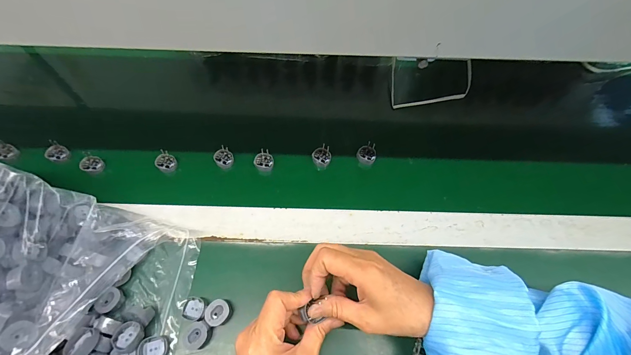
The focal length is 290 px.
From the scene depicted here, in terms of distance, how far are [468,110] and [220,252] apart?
2.323 feet

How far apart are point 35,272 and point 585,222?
66.9 centimetres

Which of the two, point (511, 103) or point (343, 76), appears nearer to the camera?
point (343, 76)

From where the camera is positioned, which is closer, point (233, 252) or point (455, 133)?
point (233, 252)

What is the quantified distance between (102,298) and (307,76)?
526mm

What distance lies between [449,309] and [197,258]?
0.951 feet

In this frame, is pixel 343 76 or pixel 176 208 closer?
pixel 176 208

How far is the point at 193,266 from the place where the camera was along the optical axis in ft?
1.197

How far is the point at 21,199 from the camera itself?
12.71 inches

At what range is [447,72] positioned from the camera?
65.5 cm

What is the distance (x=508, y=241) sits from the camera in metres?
0.393

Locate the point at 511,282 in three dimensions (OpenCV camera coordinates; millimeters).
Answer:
(179, 95, 265)

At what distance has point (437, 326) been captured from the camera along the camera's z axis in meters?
0.251

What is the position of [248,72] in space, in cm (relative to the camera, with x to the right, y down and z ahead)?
(-14.9, -23.4, 64.5)

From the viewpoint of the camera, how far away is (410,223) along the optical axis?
1.306ft

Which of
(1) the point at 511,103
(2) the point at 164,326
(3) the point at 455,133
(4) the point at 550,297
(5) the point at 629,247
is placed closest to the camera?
(4) the point at 550,297

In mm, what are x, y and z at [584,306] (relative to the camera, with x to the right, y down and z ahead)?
(253, 121, 274)

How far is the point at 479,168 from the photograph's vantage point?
1.501ft

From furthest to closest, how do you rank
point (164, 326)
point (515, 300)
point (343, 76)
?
point (343, 76) → point (164, 326) → point (515, 300)

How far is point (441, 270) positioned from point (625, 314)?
0.588ft

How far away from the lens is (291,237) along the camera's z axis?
385mm

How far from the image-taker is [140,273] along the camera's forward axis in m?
0.359

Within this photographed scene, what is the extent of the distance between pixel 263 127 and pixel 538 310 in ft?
1.973
